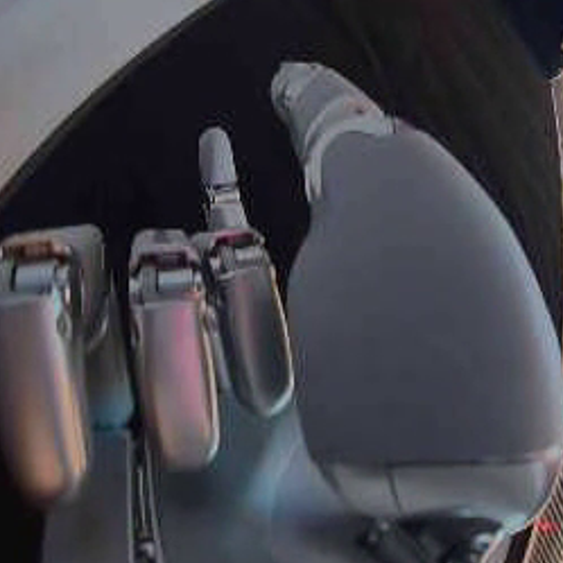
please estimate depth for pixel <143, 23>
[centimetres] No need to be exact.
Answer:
18
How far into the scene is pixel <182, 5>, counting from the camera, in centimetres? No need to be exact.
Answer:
20
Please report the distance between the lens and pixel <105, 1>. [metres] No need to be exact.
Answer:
0.13
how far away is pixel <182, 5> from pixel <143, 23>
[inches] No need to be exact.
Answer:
2
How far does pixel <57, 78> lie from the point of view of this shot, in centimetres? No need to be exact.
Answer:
14
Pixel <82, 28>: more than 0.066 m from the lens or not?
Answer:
Yes
